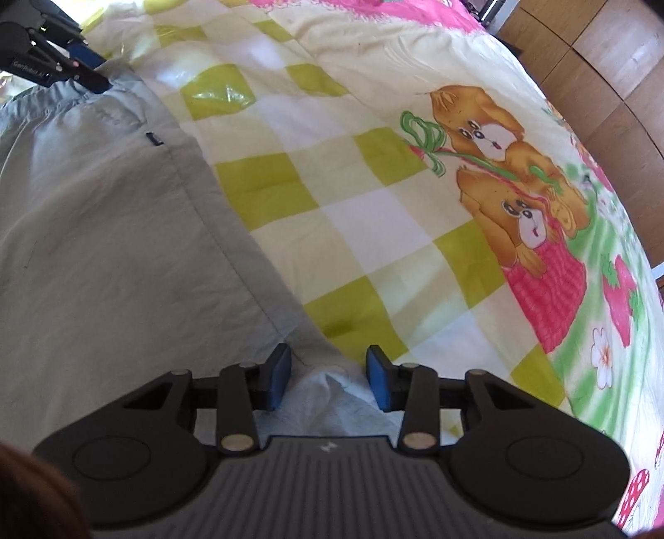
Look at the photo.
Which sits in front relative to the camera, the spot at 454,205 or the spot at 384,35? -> It looks like the spot at 454,205 is nearer.
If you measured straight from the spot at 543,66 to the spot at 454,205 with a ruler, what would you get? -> It comes to 1832 mm.
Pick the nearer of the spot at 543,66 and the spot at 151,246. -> That's the spot at 151,246.
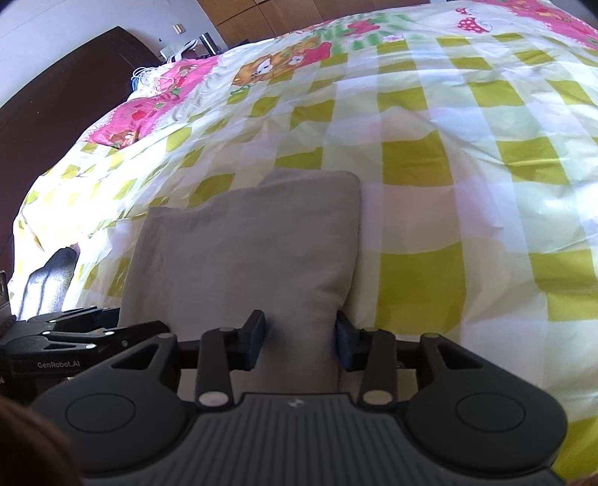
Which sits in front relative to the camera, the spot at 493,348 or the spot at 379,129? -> It looks like the spot at 493,348 is nearer.
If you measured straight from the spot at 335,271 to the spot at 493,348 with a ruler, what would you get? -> It comes to 92 mm.
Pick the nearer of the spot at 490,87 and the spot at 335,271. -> That's the spot at 335,271.
